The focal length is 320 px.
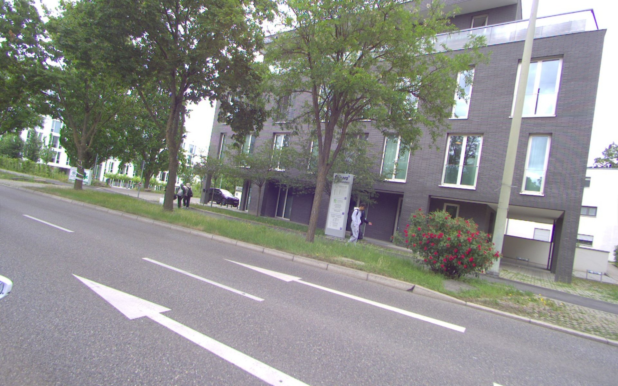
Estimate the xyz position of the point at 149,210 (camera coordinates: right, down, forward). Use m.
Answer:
(-6.63, 0.35, 13.08)

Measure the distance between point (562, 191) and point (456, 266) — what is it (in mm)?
9778

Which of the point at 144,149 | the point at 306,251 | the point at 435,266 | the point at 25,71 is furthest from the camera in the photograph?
the point at 144,149

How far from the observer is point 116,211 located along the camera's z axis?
41.1 feet

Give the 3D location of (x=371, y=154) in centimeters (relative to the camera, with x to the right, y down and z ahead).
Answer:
(368, -271, 1900)

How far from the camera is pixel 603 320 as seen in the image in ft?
21.7

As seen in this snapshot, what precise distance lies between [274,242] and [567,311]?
23.2 feet

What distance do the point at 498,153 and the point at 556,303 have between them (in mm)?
9029

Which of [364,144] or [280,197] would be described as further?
[280,197]

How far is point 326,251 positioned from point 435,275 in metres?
2.89

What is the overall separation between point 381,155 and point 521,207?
7.44 meters

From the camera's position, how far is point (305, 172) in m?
18.0

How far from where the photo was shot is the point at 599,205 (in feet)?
104

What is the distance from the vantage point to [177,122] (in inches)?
560

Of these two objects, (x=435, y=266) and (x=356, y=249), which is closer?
(x=435, y=266)

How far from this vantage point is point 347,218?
486 inches

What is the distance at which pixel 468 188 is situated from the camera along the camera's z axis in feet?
52.5

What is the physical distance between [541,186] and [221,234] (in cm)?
1392

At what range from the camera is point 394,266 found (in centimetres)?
758

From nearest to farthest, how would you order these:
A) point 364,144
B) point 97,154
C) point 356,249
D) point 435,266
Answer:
point 435,266, point 356,249, point 364,144, point 97,154

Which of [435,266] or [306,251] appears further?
[306,251]

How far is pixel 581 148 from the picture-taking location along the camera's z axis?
13.4 m

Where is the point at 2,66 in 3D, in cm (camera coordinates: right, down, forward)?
(-1668, -706, 1722)
